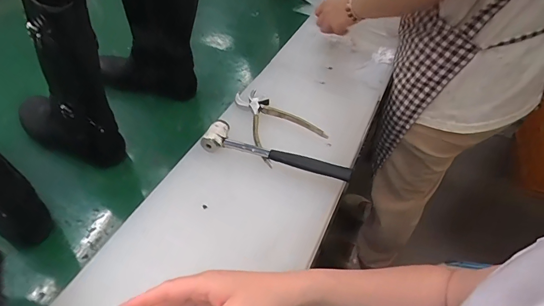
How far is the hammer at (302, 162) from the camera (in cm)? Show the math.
Opposite edges: (201, 137), (352, 170)
Real span across the view ≈ 24.2 cm
Apparent span = √((352 − 201)² + (170 − 137)²) = 155 px
Focal length ≈ 370 px
Depth = focal length × real span / apparent span = 370 × 24.2 / 155 = 57.8 cm
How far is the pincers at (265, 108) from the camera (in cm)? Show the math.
Opposite edges: (250, 92), (327, 138)
Real span across the view ≈ 15.7 cm
Apparent span = √((327 − 250)² + (138 − 92)²) = 90 px
Depth = focal length × real span / apparent span = 370 × 15.7 / 90 = 64.5 cm
